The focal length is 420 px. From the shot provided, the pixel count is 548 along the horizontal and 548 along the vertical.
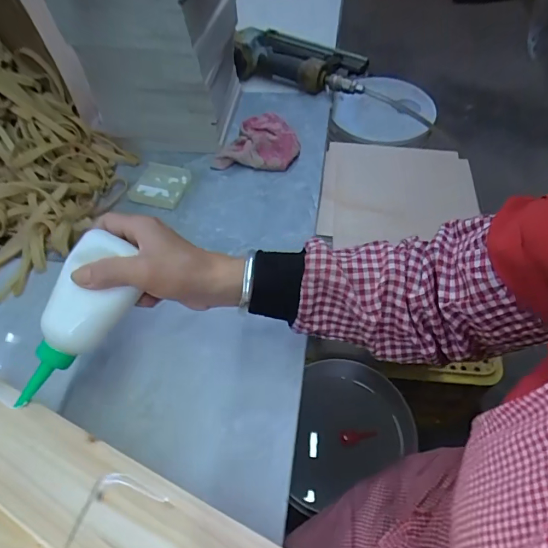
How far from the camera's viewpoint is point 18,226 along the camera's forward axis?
0.566 meters

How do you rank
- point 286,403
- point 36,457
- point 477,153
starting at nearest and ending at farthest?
point 36,457, point 286,403, point 477,153

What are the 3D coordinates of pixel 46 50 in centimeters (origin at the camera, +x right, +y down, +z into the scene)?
(-31.0, -30.5, 57.3)

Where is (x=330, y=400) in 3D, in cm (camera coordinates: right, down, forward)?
(14.6, 32.6, 108.1)

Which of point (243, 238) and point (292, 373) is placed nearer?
point (292, 373)

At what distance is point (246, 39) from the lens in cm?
74.8

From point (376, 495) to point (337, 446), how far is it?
0.708m

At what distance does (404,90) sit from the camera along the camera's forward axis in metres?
1.212

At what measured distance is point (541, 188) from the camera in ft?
5.950

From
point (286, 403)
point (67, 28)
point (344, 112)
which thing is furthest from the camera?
point (344, 112)

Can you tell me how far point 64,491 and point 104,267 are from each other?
0.165 meters

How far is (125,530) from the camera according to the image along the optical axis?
0.936 ft

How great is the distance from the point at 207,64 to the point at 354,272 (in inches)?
19.45

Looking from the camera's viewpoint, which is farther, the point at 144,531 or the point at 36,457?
the point at 36,457

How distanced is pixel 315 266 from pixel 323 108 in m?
0.456

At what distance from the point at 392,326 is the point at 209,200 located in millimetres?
334

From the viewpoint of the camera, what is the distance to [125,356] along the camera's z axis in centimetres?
45.2

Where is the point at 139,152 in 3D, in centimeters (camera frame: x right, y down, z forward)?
(-21.0, -19.0, 65.8)

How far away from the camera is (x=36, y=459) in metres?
0.317

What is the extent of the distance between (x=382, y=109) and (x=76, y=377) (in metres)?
1.084

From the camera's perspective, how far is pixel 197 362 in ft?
1.492

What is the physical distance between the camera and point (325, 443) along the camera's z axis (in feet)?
3.729

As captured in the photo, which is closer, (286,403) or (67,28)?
(286,403)
